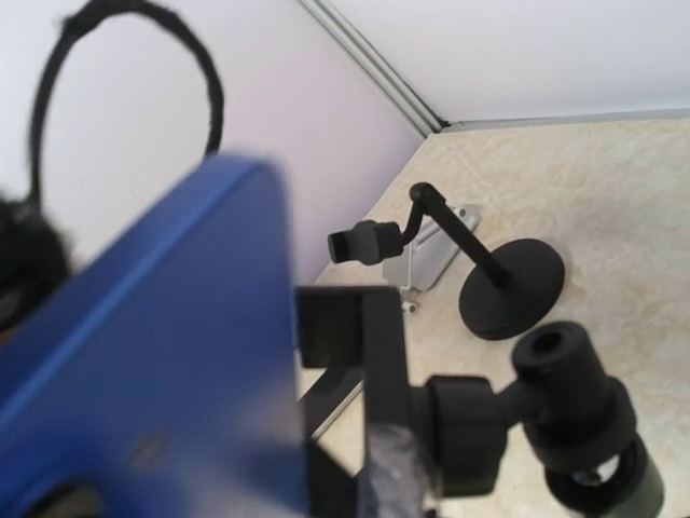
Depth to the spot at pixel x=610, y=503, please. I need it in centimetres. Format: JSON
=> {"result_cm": 11.8}
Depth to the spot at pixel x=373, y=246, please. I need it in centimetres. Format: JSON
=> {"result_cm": 41.6}
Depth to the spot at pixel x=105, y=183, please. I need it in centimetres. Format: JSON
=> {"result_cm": 75.2}
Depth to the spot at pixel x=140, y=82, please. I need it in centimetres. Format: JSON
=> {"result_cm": 75.2}
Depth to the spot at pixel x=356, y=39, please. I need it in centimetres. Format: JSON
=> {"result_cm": 86.2}
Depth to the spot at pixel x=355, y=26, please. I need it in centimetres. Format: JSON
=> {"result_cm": 84.9}
